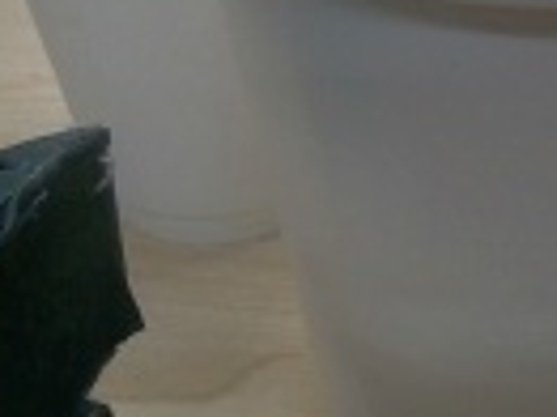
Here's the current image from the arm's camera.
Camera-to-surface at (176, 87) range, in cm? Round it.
19 centimeters
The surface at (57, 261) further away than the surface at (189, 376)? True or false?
false
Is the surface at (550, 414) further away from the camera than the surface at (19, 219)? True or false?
true
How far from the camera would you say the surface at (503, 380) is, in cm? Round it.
11 centimeters
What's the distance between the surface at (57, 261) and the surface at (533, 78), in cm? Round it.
4 centimeters
